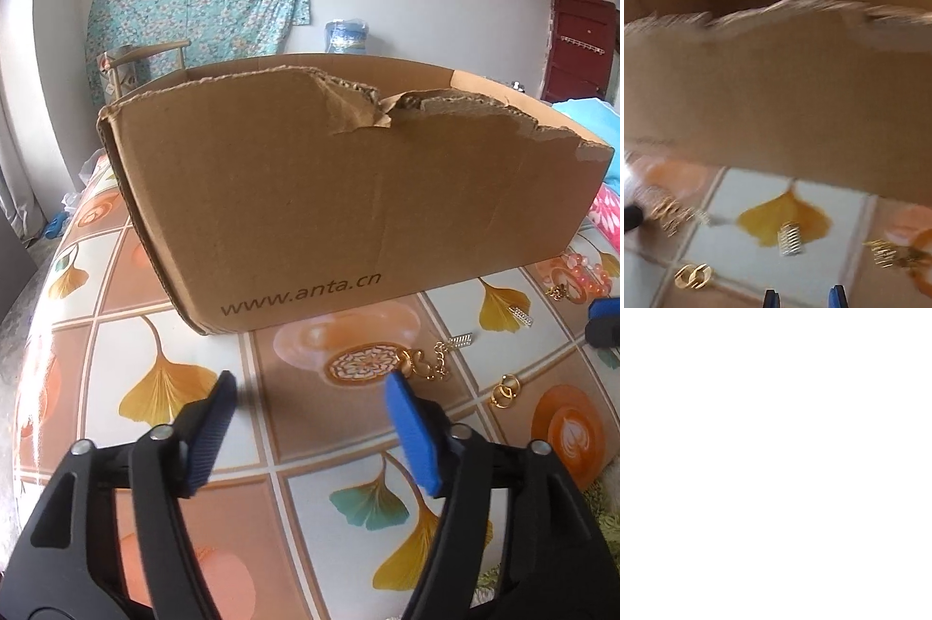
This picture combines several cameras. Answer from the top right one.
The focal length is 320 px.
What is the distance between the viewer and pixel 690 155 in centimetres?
20.8

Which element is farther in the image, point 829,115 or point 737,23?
point 829,115

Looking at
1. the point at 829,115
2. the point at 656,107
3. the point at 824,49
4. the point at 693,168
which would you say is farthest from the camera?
the point at 693,168

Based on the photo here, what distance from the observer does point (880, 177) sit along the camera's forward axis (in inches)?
5.96

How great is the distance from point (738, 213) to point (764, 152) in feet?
0.129

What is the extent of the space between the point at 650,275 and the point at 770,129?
0.364 ft

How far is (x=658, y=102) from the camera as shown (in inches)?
6.53

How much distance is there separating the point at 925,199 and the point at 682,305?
143 mm

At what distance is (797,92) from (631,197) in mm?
154

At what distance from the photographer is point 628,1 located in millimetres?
236

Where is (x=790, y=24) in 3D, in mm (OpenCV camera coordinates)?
(3, -44, 99)

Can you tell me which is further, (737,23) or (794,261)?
(794,261)

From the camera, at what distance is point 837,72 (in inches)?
4.30

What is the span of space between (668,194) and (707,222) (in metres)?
0.042

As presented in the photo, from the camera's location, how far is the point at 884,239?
15.0 cm

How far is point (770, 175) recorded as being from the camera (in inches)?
7.57

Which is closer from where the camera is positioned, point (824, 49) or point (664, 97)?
point (824, 49)

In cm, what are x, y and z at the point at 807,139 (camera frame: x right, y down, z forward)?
(1.4, -0.7, 14.9)

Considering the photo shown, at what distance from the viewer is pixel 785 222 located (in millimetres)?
170

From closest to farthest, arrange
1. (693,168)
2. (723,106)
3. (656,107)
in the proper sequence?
1. (723,106)
2. (656,107)
3. (693,168)

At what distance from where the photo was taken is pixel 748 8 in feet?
1.118

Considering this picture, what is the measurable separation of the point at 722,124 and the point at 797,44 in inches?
2.85

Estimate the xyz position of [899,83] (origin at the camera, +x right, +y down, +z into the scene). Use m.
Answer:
(0.041, -0.026, 0.102)
